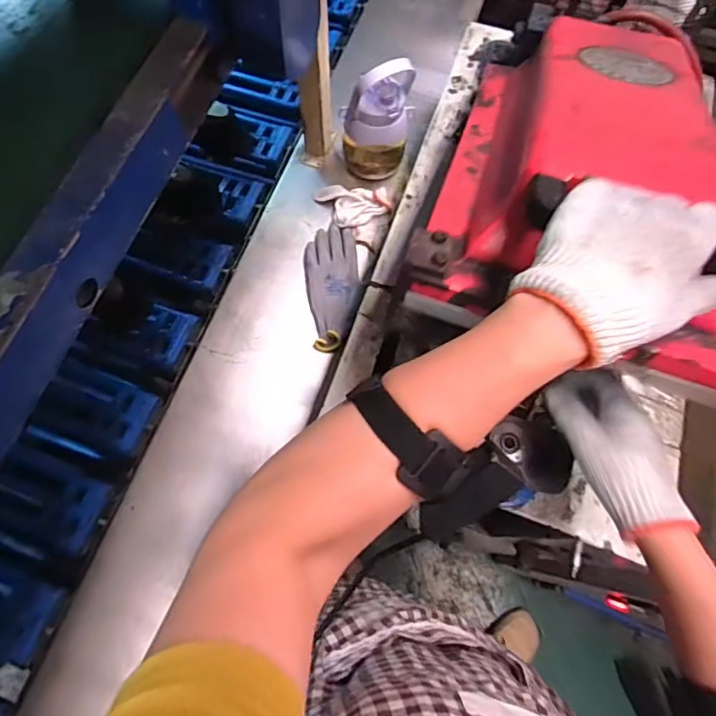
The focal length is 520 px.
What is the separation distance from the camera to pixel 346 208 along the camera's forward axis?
0.882 metres

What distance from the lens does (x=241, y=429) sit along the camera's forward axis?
774 mm

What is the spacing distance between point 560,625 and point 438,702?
1.187m

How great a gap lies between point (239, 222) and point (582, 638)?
3.911 ft

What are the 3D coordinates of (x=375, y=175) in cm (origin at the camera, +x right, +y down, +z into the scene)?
(2.8, -33.8, 92.0)

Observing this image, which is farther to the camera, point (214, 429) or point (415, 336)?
point (214, 429)

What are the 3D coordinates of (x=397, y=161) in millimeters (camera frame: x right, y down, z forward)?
(70, -371, 936)

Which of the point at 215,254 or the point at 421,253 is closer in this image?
the point at 421,253

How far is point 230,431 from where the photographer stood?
77.2 centimetres

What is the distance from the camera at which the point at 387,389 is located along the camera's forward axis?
1.065ft

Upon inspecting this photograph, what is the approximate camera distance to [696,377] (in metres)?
0.416

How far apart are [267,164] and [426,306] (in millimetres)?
645

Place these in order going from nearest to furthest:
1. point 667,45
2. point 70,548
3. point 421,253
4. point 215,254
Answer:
1. point 421,253
2. point 667,45
3. point 70,548
4. point 215,254

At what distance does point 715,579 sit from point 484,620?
3.569 ft

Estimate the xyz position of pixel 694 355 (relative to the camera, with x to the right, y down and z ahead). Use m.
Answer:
(0.259, -0.007, 0.425)

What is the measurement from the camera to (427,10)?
1.040 m

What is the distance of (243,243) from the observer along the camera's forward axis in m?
0.892

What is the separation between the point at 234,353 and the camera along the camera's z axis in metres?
0.809

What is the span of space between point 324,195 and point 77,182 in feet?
1.779

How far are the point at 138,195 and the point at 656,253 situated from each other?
0.429 meters

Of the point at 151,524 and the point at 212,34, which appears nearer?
the point at 212,34

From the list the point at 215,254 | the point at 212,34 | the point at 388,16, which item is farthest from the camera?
the point at 388,16

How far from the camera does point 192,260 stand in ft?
2.851
